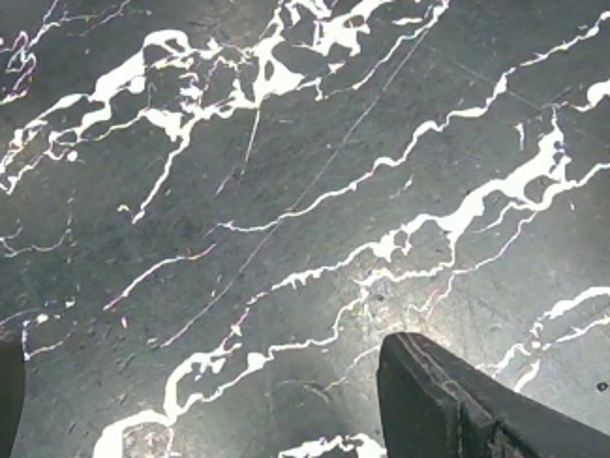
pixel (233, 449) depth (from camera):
284 mm
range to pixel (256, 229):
308 mm
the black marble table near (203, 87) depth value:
327 mm
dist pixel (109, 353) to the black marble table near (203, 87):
123 mm
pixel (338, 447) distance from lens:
282 mm
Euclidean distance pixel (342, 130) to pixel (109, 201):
104 mm
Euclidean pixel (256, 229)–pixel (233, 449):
89 mm
